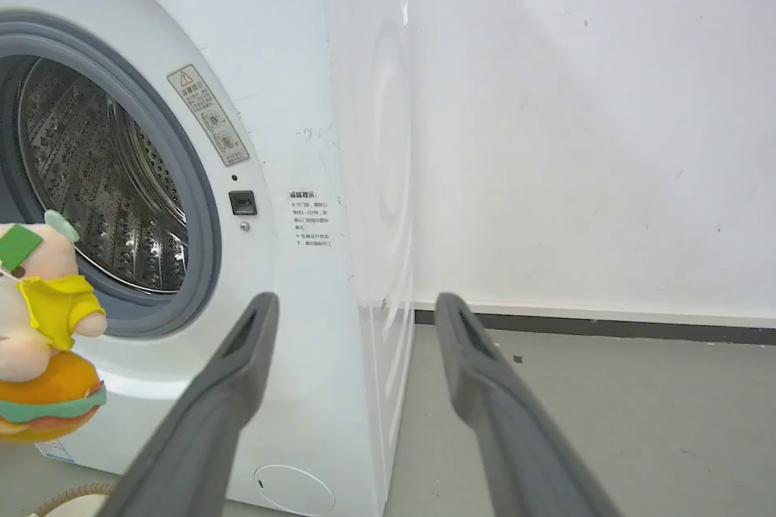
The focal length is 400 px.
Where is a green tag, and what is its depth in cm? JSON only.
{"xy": [13, 248], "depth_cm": 26.5}
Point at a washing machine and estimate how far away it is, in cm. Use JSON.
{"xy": [188, 119], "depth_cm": 32.3}
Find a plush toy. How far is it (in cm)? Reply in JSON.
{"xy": [13, 389], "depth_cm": 26.5}
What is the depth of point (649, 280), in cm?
77.2
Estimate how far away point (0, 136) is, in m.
0.454
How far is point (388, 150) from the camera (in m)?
0.486
